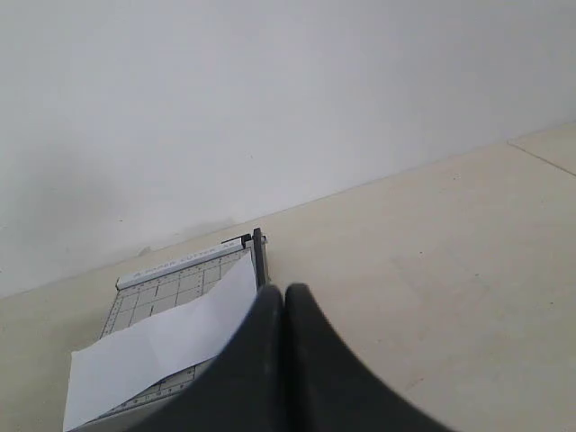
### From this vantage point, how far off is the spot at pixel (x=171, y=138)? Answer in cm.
That's 64.7cm.

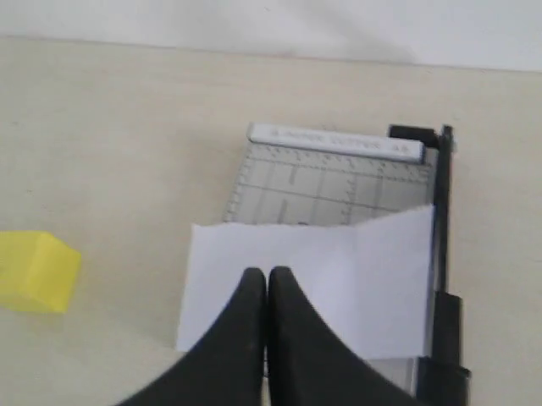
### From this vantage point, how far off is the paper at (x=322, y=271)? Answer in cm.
That's 33.6cm.

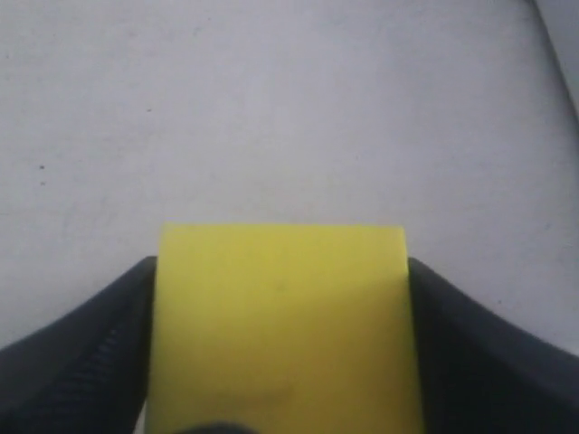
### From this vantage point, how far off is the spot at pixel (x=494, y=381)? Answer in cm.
That's 7.2cm.

